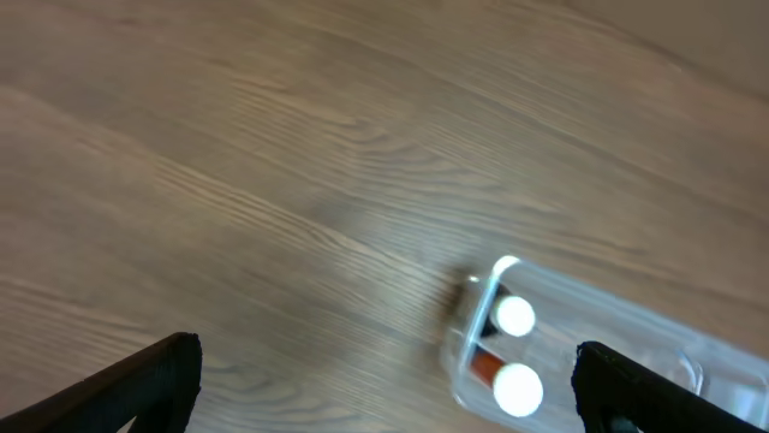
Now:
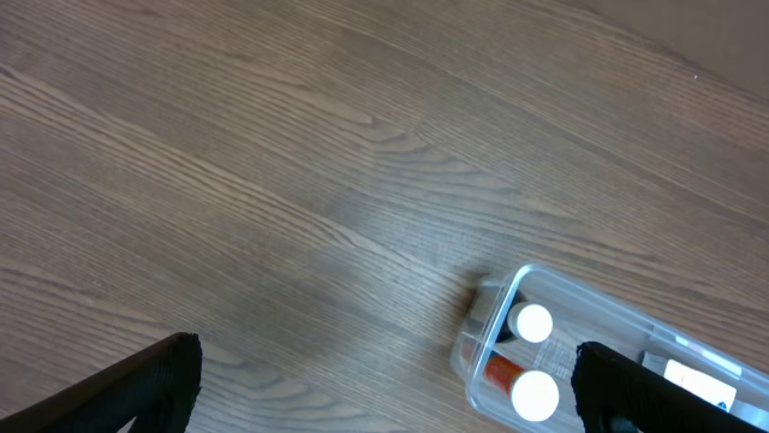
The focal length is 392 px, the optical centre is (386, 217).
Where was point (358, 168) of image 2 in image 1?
[342, 170]
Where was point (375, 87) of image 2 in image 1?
[357, 89]
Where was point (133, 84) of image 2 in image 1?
[118, 94]
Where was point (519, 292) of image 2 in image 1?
[502, 287]
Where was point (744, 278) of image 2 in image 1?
[734, 267]
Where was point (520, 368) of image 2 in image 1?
[503, 362]
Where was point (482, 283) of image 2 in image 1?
[468, 280]
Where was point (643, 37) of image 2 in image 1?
[624, 31]
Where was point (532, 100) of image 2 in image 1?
[515, 96]
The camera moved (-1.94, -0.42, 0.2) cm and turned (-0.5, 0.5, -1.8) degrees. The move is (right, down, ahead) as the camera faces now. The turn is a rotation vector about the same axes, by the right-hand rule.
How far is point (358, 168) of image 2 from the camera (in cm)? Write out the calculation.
Match in image 1: (342, 170)
Lens distortion: small
With the camera's turn undone = (342, 170) rotated by (0.5, -0.5, 1.8) degrees = (340, 165)
Disparity in x = 340 - 358 = -18 px
Pixels from centre = 340 - 386 = -46 px
Depth = (focal length × move right - pixels from centre × move ahead) / disparity = (392 × (-1.94) - (-46) × 0.2) / (-18) = (-760.48 - (-9.2)) / (-18) = -751.28 / (-18) = 41.7 cm
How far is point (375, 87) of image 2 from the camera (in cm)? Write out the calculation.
Match in image 1: (357, 89)
Lens distortion: small
With the camera's turn undone = (357, 89) rotated by (0.5, -0.5, 1.8) degrees = (358, 84)
Disparity in x = 358 - 375 = -17 px
Pixels from centre = 358 - 386 = -28 px
Depth = (focal length × move right - pixels from centre × move ahead) / disparity = (392 × (-1.94) - (-28) × 0.2) / (-17) = (-760.48 - (-5.6)) / (-17) = -754.88 / (-17) = 44.4 cm
